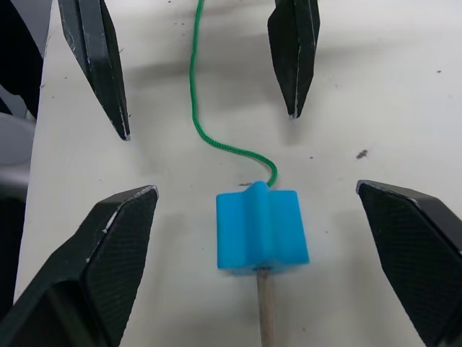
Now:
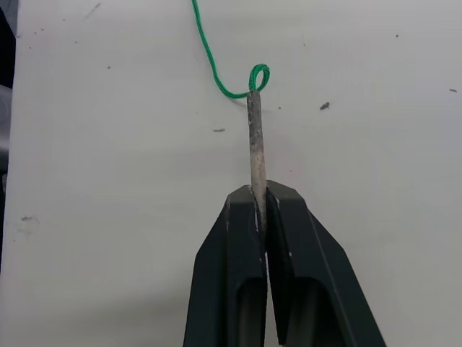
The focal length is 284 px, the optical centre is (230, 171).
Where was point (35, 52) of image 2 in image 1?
[56, 102]
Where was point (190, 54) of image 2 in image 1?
[213, 99]
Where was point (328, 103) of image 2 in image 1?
[365, 151]
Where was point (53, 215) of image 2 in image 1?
hidden
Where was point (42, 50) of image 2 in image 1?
[63, 100]
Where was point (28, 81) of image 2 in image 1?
[48, 132]
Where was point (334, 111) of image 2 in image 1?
[373, 160]
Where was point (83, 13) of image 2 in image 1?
hidden
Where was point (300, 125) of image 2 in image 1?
[336, 177]
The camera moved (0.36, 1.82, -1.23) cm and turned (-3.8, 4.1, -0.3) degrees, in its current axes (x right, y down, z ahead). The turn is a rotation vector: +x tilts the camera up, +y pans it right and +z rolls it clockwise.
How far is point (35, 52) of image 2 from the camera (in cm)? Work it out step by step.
In image 1: (56, 102)
Lens distortion: small
With the camera's turn undone = (56, 102) rotated by (3.8, -4.1, 0.3) degrees = (23, 77)
Parallax in y = 77 - 52 = 25 px
Pixels from centre = 77 - 171 = -94 px
Depth = (focal length * move down - pixels from centre * move ahead) / parallax = (284 * 1.82 - (-94) * (-1.23)) / 25 = (516.88 - 115.62) / 25 = 401.26 / 25 = 16.1 cm
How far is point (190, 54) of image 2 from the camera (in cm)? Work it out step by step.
In image 1: (213, 99)
Lens distortion: small
With the camera's turn undone = (213, 99) rotated by (3.8, -4.1, 0.3) degrees = (192, 78)
Parallax in y = 78 - 54 = 24 px
Pixels from centre = 78 - 171 = -93 px
Depth = (focal length * move down - pixels from centre * move ahead) / parallax = (284 * 1.82 - (-93) * (-1.23)) / 24 = (516.88 - 114.39) / 24 = 402.49 / 24 = 16.8 cm
